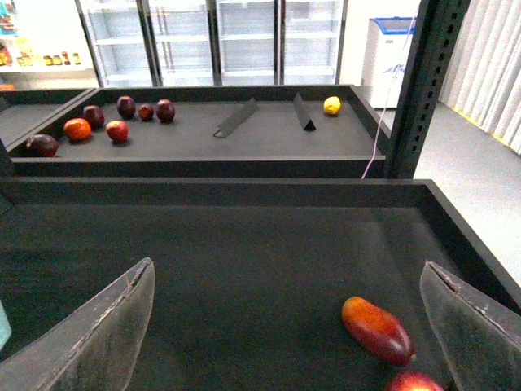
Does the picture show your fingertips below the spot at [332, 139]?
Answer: yes
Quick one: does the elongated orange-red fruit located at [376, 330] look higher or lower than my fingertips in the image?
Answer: lower
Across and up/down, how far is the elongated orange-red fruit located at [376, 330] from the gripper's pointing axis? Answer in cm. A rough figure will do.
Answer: right by 16, then down by 34
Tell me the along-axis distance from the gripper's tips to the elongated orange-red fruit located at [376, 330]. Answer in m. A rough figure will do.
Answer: 0.24
